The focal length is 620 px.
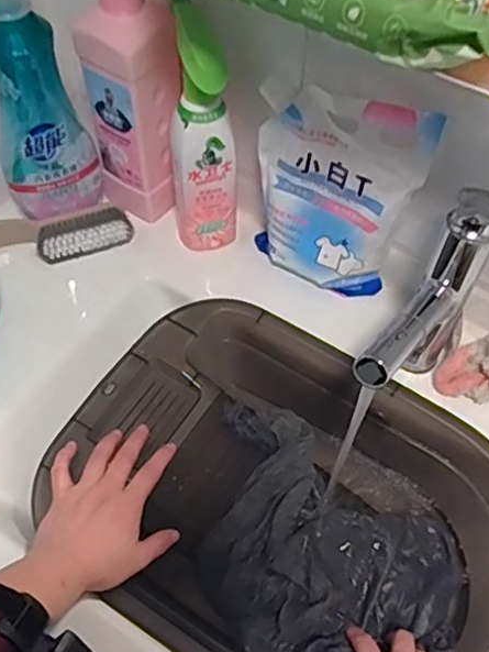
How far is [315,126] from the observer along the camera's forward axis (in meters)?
0.603

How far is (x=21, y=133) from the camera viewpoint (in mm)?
665

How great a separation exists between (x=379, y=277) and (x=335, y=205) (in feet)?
0.343

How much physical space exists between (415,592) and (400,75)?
0.475m

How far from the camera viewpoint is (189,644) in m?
0.487

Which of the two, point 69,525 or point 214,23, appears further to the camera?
point 214,23

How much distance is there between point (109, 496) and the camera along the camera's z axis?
0.540 metres

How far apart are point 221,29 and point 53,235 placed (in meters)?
0.266

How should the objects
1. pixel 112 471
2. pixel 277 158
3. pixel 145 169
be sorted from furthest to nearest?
pixel 145 169
pixel 277 158
pixel 112 471

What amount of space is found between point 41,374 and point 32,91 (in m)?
0.267

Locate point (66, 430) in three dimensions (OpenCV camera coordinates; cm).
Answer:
(-17.6, 10.5, 60.7)

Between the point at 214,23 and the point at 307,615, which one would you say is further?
the point at 214,23

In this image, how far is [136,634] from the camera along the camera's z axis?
47.4 cm

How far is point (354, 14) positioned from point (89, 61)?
1.111 ft

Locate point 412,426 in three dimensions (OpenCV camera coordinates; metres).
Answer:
(0.170, 0.103, 0.623)

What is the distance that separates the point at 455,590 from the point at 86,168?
0.592m

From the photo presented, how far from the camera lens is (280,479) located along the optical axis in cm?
60.1

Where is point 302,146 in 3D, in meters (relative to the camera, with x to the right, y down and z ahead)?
(0.054, -0.161, 0.617)

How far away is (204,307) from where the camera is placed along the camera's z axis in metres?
0.676

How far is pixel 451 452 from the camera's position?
0.611 m

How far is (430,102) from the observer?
55.2 centimetres

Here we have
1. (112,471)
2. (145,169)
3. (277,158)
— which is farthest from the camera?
(145,169)

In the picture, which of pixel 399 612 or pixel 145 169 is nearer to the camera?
pixel 399 612
